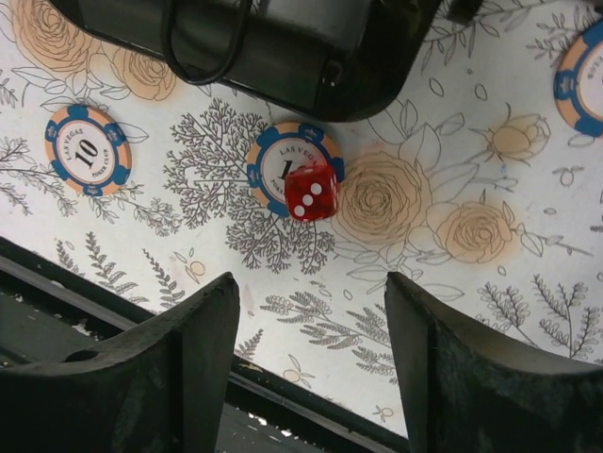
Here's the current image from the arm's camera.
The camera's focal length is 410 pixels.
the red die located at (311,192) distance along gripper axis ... 2.3 centimetres
